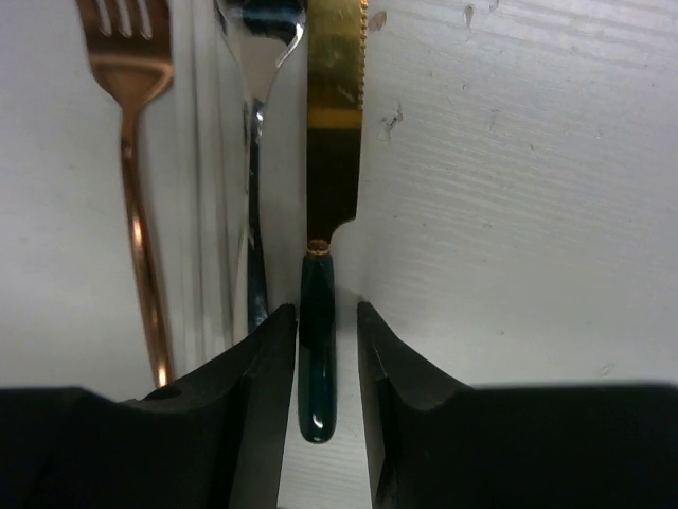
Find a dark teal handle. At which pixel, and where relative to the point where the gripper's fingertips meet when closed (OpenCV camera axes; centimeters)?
(317, 339), offset (-0.3, 1.0, -0.1)

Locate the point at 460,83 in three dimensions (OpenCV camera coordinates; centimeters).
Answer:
(3.4, -5.0, 11.9)

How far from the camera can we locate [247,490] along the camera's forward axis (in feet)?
0.244

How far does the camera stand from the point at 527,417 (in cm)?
3.2

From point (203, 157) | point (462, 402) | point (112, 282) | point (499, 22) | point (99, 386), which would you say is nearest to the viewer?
point (462, 402)

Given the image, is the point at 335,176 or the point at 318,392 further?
the point at 318,392

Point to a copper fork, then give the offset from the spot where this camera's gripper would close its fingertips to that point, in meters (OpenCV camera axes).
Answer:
[132,106], offset (-0.058, -0.065, -0.022)

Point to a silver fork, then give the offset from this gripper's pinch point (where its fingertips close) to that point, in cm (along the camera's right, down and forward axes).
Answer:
(254, 95), offset (-2.0, -6.7, -2.5)

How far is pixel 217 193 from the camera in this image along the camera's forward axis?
13.7 centimetres

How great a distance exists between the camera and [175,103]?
127mm

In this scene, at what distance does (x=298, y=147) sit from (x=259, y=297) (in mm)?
55

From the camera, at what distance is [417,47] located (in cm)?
11.6

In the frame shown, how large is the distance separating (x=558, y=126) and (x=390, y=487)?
10.8 centimetres

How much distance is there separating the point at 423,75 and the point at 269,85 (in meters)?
0.045

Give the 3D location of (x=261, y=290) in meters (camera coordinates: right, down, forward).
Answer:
(-0.028, 0.012, 0.149)

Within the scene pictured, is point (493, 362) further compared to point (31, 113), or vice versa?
point (493, 362)

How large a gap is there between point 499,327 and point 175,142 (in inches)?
4.98

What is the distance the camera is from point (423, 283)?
14.5 cm

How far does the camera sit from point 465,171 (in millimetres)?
129

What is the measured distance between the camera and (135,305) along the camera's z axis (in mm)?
158
